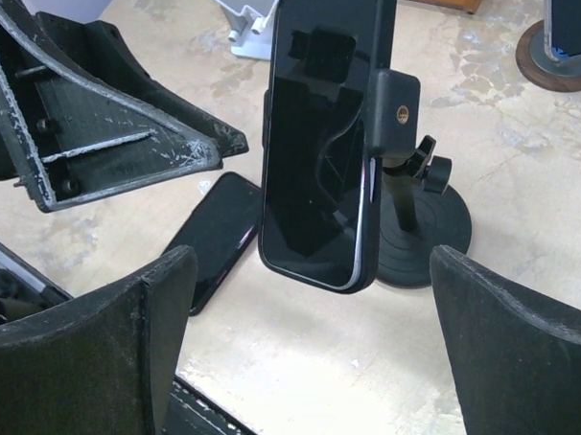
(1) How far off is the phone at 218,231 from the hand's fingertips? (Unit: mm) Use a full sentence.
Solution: From the end effector fingertips to the phone at 218,231 it is 306 mm.
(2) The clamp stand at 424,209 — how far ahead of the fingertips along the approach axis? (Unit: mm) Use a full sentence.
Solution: In the gripper's forward direction, the gap from the tips to the clamp stand at 424,209 measures 162 mm.
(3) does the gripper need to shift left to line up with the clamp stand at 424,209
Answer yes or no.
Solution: No.
